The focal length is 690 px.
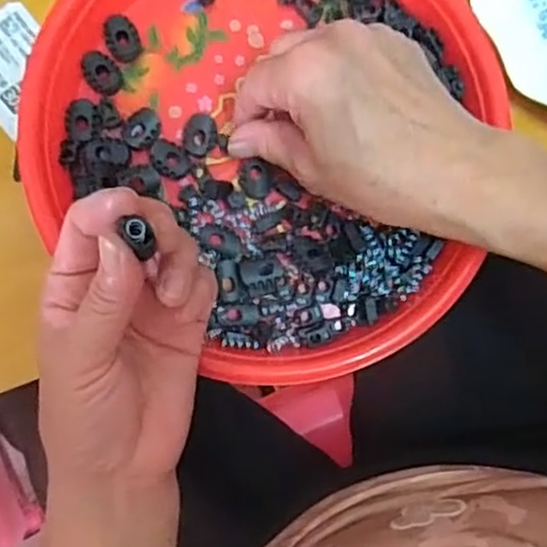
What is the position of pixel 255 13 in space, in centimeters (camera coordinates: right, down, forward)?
(-0.9, -13.8, 38.3)

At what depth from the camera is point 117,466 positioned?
11.26 inches

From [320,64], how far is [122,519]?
0.21m

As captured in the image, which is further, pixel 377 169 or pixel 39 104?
pixel 39 104

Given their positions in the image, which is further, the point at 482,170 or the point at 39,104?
the point at 39,104

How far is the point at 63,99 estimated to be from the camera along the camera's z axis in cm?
36.4

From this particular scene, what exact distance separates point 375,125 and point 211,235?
11.5cm

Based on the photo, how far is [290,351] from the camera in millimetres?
360

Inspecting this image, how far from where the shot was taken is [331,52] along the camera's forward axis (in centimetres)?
28.9

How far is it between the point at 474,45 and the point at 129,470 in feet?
0.89

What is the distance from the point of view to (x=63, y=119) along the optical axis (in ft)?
1.19

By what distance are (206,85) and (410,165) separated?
0.14 meters

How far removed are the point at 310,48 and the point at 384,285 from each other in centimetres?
13.0

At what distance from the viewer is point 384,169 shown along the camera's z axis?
0.939 ft

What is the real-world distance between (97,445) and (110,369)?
0.106 ft

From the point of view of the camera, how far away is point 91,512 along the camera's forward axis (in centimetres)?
29.3

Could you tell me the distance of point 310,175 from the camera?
1.030 feet

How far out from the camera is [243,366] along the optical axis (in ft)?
1.16

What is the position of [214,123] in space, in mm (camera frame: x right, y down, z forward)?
(-30, -77, 371)

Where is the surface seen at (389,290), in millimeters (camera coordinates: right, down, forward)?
(62, 10, 364)
